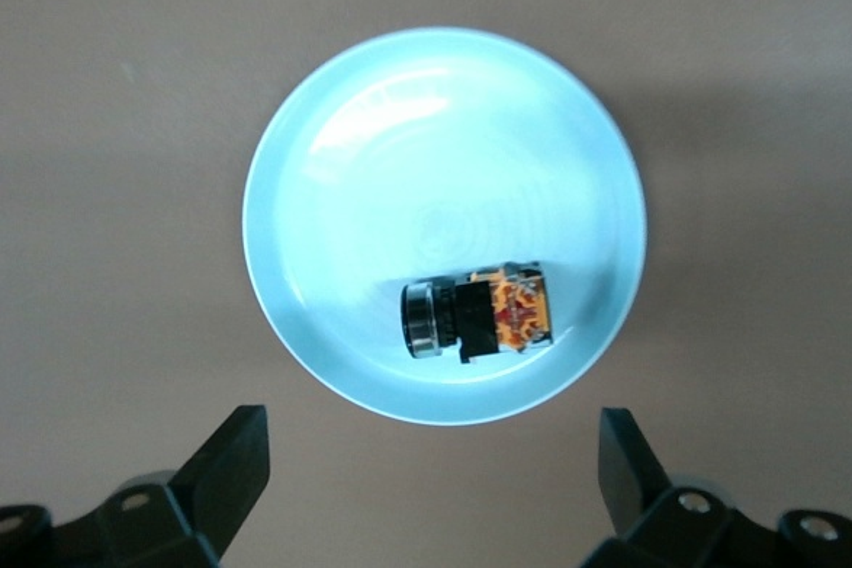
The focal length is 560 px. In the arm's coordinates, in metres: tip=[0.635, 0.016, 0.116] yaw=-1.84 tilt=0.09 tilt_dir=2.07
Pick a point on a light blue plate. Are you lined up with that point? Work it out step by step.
Light blue plate: at (437, 150)
Spot straight below the gripper: (459, 333)
Offset right in the picture ≈ -0.011 m
Offset up in the picture ≈ 0.081 m
Picture right, in the arm's axes = (cos(yaw), sin(yaw)) = (cos(-1.84), sin(-1.84)) = (-0.266, -0.964)
Picture up, in the arm's axes = (-sin(yaw), cos(yaw)) = (0.964, -0.266)
Move = offset right × picture right + offset up × picture up = -0.011 × (-0.266, -0.964) + 0.081 × (0.964, -0.266) = (0.081, -0.011) m
New position = tip + move = (0.635, 0.016) + (0.081, -0.011) = (0.716, 0.005) m
Length of the move = √(0.081² + (-0.011)²) = 0.082 m
Lined up (within 0.02 m)? 0.082 ≥ 0.02, so no
